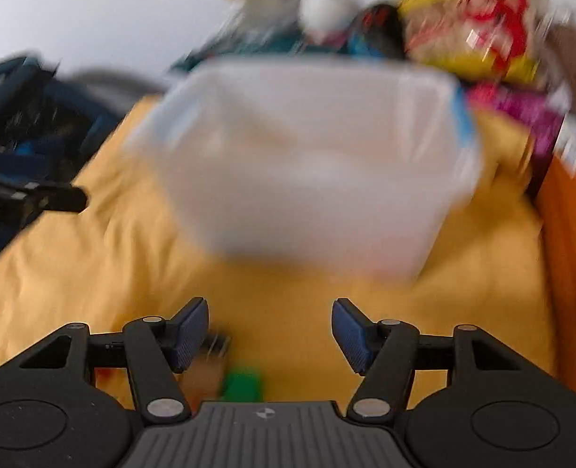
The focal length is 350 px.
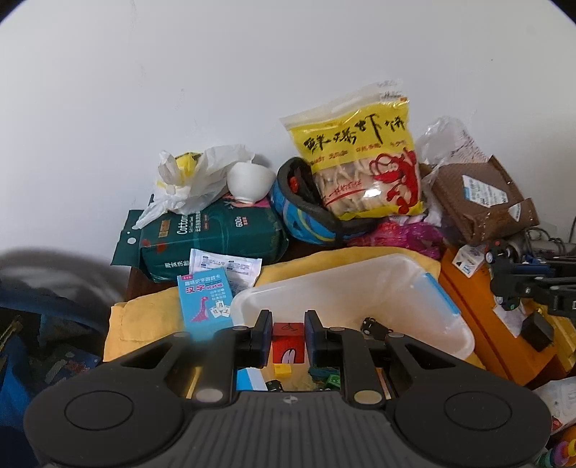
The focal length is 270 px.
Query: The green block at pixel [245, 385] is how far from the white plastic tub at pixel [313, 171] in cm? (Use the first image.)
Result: about 15.5 cm
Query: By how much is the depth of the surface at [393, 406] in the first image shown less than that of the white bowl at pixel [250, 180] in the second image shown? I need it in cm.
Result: 43.2 cm
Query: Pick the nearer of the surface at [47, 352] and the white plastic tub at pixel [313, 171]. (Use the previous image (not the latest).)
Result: the surface at [47, 352]
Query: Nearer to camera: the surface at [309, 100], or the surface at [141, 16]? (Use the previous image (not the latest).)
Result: the surface at [309, 100]
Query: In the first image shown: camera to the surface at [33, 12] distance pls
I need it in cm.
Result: about 75.4 cm
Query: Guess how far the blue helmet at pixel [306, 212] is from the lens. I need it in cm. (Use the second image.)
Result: about 48.4 cm
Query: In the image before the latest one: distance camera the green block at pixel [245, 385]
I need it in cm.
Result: about 23.3 cm
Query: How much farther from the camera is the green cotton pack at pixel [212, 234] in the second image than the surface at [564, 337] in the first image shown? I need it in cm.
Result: 22.8 cm
